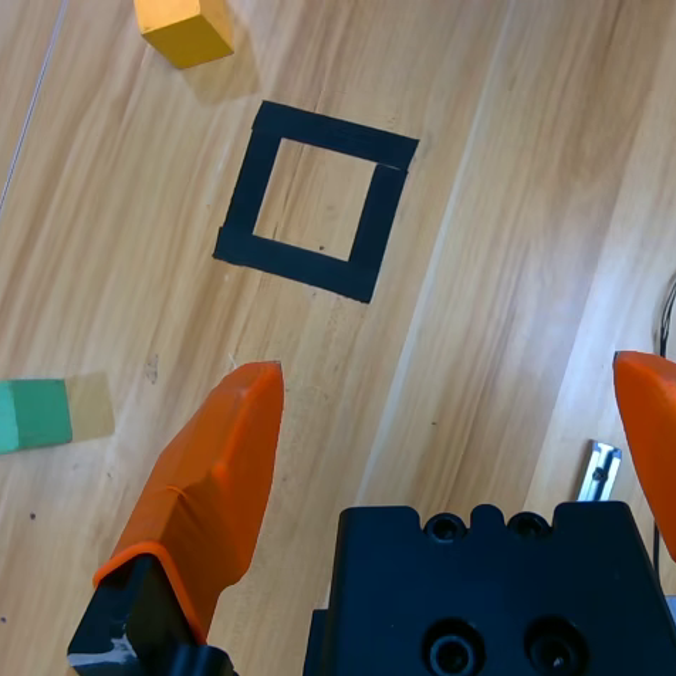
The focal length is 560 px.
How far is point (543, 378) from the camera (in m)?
0.314
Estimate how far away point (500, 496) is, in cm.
31.3
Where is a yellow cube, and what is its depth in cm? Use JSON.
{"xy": [183, 29], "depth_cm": 31.8}
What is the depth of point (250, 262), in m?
0.339
